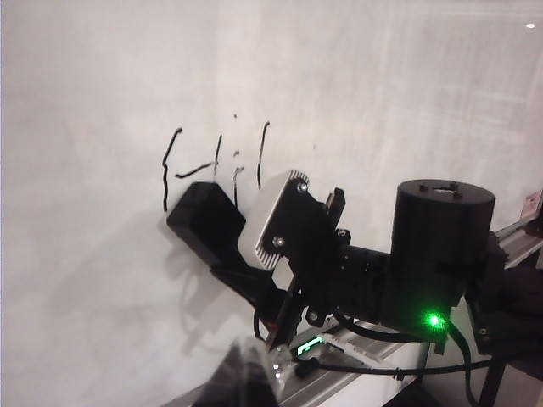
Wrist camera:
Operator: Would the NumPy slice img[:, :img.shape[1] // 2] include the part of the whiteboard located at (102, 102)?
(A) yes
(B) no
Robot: A
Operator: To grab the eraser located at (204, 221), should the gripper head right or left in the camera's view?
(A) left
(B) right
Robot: A
